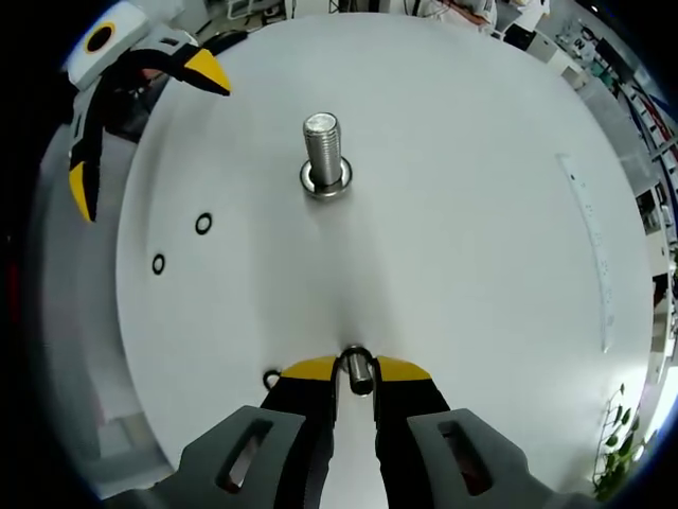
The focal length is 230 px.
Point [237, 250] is 0.0 cm above the work surface.
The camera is 14.7 cm above the work surface.
